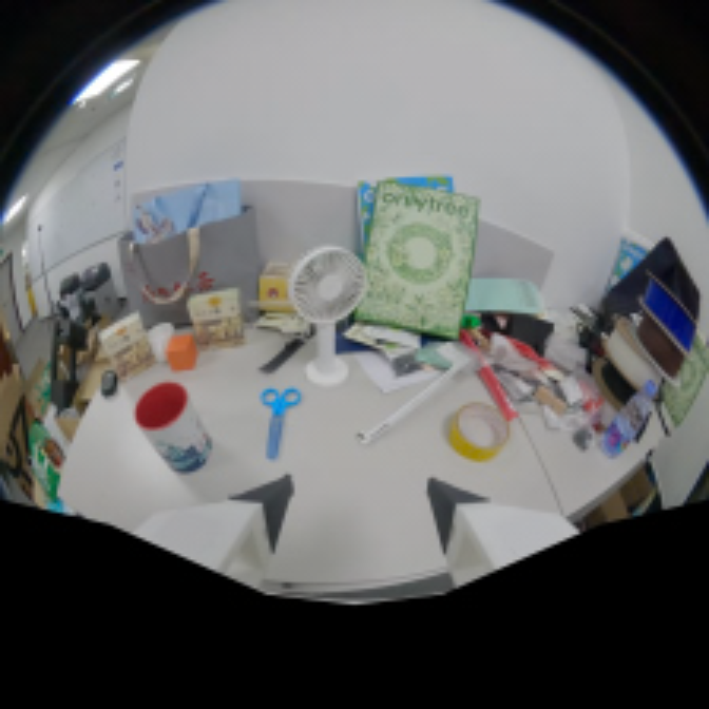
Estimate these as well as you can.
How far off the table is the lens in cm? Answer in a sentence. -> The camera is at 30.6 cm.
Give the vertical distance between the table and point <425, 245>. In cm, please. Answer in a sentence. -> Its height is 18.4 cm.
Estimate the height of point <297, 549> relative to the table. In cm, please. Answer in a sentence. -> Its height is 0.0 cm.
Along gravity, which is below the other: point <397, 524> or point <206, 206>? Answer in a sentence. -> It's point <397, 524>.
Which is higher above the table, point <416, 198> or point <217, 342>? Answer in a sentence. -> It's point <416, 198>.
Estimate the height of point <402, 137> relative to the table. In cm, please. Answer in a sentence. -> Its height is 41.2 cm.
